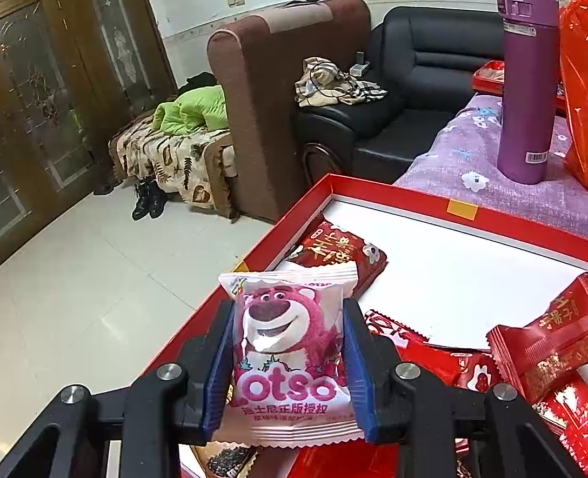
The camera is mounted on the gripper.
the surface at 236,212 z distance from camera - 169.0cm.
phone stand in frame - No.
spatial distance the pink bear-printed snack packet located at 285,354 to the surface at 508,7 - 33.6cm.
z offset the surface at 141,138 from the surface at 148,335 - 69.2cm.
